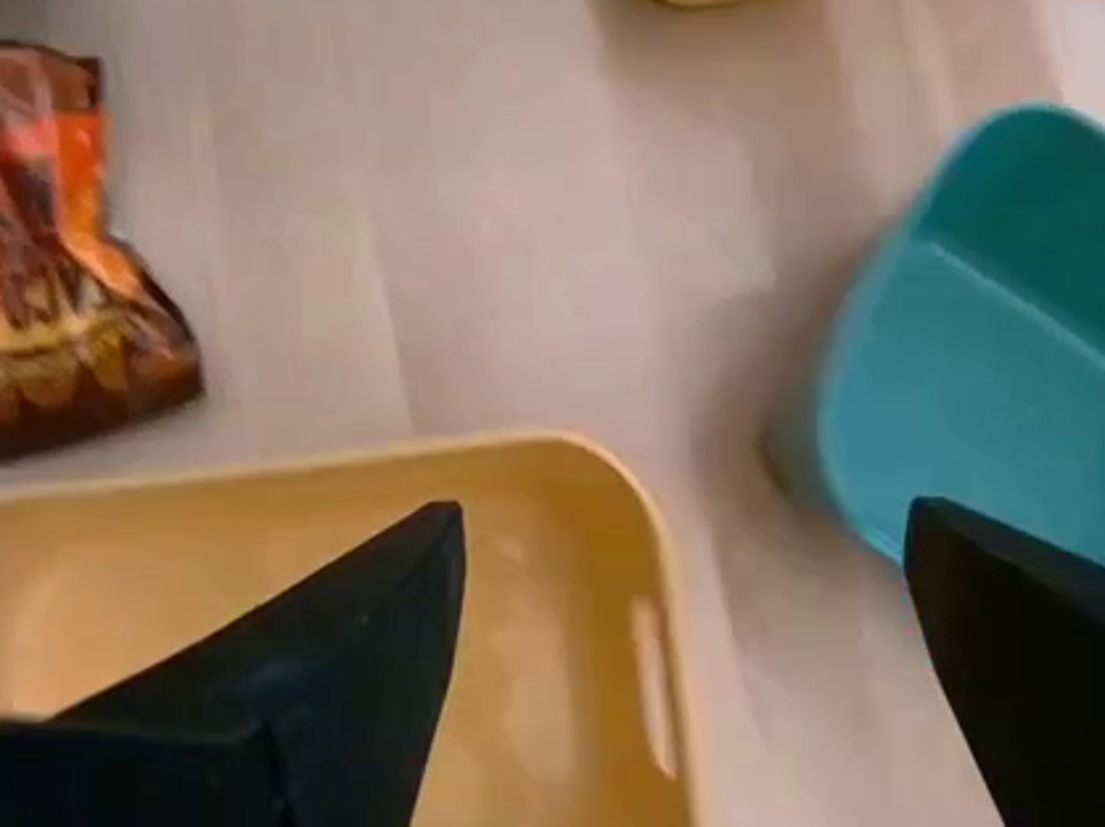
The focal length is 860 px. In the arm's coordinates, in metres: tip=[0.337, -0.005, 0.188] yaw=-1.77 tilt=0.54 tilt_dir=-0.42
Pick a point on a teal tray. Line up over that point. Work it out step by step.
Teal tray: pixel (1101, 376)
Going straight down, the gripper lands at: (566, 539)
Error right in the picture ≈ 0.213 m
Error up in the picture ≈ 0.063 m
Picture right, in the arm's axes = (cos(yaw), sin(yaw)) = (cos(-1.77), sin(-1.77)) = (-0.198, -0.980)
Picture up, in the arm's axes = (-sin(yaw), cos(yaw)) = (0.980, -0.198)
Move = error right * picture right + error up * picture up = 0.213 * (-0.198, -0.980) + 0.063 * (0.980, -0.198) = (0.020, -0.221) m
New position = tip + move = (0.337, -0.005) + (0.020, -0.221) = (0.357, -0.226) m
Length of the move = sqrt(0.020^2 + (-0.221)^2) = 0.222 m
Lined up already (within 0.02 m)? 0.222 >= 0.02, so no
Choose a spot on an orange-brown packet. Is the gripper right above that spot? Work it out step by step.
Orange-brown packet: pixel (72, 339)
Going straight down, the gripper lands at: (566, 539)
Error right in the picture ≈ -0.156 m
Error up in the picture ≈ 0.060 m
Picture right, in the arm's axes = (cos(yaw), sin(yaw)) = (cos(-1.77), sin(-1.77)) = (-0.198, -0.980)
Picture up, in the arm's axes = (-sin(yaw), cos(yaw)) = (0.980, -0.198)
Move = error right * picture right + error up * picture up = -0.156 * (-0.198, -0.980) + 0.060 * (0.980, -0.198) = (0.090, 0.141) m
New position = tip + move = (0.337, -0.005) + (0.090, 0.141) = (0.427, 0.136) m
Length of the move = sqrt(0.090^2 + 0.141^2) = 0.167 m
Lined up (within 0.02 m)? 0.167 >= 0.02, so no
